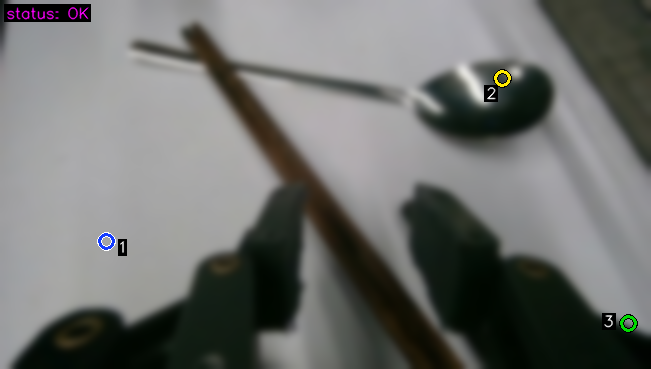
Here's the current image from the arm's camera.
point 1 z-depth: 5 in
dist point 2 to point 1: 6 in
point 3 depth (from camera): 4 in
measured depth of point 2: 5 in
